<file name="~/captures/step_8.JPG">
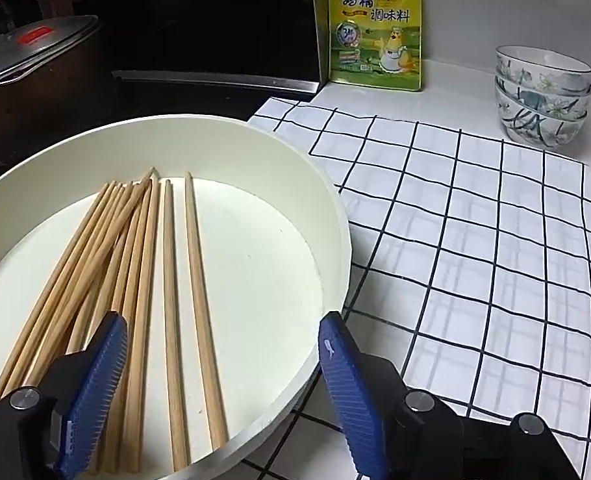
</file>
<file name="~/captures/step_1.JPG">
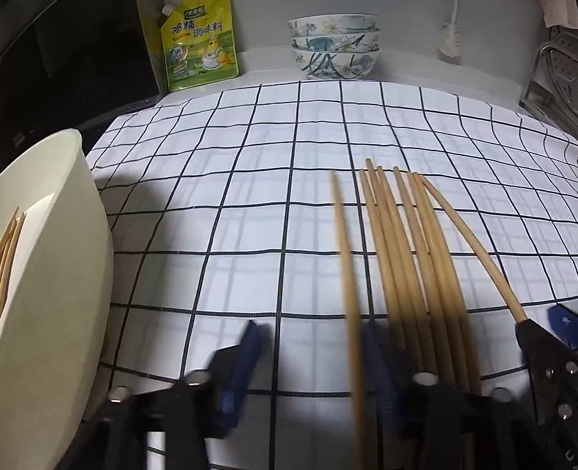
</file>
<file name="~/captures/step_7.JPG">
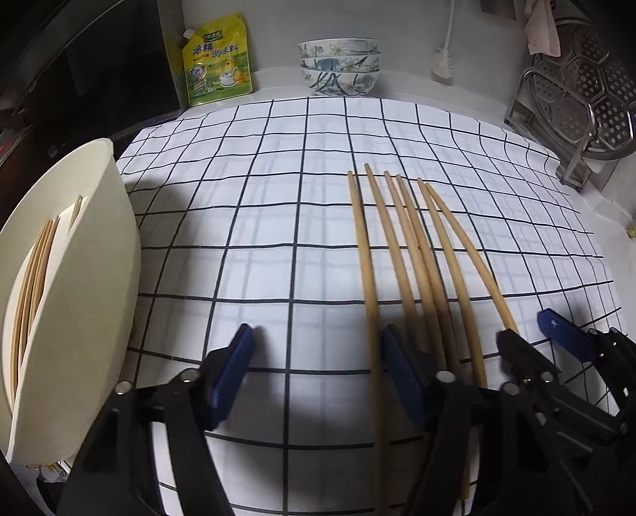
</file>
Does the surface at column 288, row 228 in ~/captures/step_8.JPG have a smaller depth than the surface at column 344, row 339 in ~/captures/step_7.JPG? Nope
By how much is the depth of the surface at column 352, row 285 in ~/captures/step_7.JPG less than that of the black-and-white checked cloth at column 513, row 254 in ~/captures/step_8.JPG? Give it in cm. 15
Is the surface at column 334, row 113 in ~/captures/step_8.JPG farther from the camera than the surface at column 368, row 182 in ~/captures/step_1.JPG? Yep
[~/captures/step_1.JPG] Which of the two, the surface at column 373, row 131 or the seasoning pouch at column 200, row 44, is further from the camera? seasoning pouch at column 200, row 44
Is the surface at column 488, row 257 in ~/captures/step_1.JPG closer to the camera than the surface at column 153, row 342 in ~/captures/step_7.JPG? Nope
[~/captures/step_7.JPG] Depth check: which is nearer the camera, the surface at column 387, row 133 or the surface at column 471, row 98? surface at column 387, row 133
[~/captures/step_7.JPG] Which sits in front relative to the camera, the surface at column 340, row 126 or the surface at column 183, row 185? surface at column 183, row 185
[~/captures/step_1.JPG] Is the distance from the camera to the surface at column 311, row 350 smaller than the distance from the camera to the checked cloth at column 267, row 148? Yep
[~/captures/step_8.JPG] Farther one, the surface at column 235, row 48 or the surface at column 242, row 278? surface at column 235, row 48
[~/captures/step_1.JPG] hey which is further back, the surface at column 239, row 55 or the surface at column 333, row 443 surface at column 239, row 55
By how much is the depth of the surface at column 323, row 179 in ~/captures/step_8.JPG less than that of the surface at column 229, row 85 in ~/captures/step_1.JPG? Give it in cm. 14
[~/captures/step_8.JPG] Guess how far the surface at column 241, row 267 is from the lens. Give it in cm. 26
